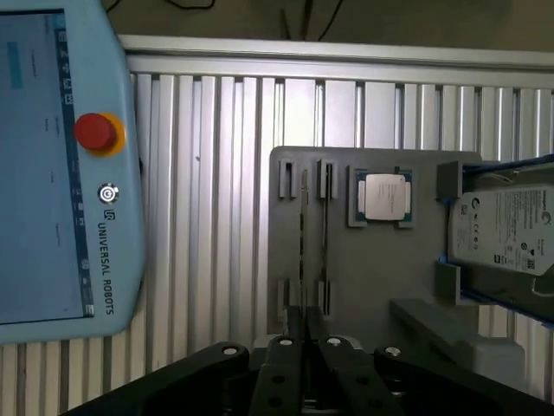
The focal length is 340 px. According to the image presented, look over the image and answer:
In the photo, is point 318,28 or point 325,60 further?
point 318,28

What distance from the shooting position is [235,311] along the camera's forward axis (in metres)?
0.330

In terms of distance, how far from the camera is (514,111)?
346 mm

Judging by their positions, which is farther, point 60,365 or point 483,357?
point 60,365

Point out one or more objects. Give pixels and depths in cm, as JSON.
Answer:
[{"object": "silver processor chip", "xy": [384, 198], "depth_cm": 31.3}, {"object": "upright hard drive", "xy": [510, 230], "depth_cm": 24.5}, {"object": "holder", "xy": [371, 278], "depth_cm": 32.5}, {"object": "blue teach pendant", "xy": [61, 172], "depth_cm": 28.7}, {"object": "ram", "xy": [303, 252], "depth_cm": 32.3}]

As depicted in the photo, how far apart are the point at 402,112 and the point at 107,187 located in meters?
0.284

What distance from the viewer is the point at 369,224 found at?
326 millimetres

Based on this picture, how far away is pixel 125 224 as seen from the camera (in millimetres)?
288

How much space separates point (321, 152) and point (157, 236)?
176 mm

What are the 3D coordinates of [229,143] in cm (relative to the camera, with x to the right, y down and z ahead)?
(-4.5, -6.6, 33.0)

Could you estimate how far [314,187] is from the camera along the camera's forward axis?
0.324 meters

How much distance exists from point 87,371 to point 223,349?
29.7 cm

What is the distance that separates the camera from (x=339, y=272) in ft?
1.063

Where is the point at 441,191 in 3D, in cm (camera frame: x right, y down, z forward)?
(15.5, -1.9, 31.9)

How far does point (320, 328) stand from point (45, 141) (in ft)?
0.937

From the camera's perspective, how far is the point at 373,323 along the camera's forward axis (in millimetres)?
324

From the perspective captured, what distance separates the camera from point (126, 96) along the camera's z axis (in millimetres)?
285

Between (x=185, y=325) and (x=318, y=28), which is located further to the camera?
(x=318, y=28)
